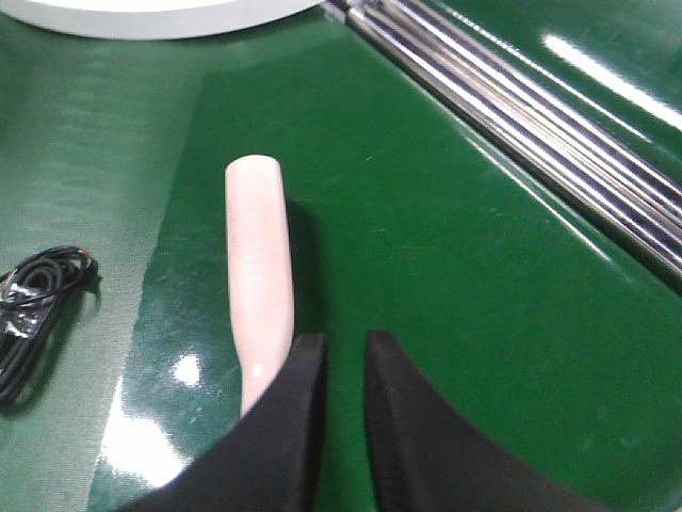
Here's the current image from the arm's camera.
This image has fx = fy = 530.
What is the distance between the camera and pixel 391,482 in metres?
Answer: 0.085
What is the distance between the camera and pixel 665,152 in metres?
Answer: 0.440
What is the distance between the camera and pixel 620,384 in metres?
Answer: 0.340
What is the distance between the camera and pixel 566,330 in metres?
Answer: 0.359
What is the distance between the camera and pixel 439,400 in metres?
Answer: 0.088
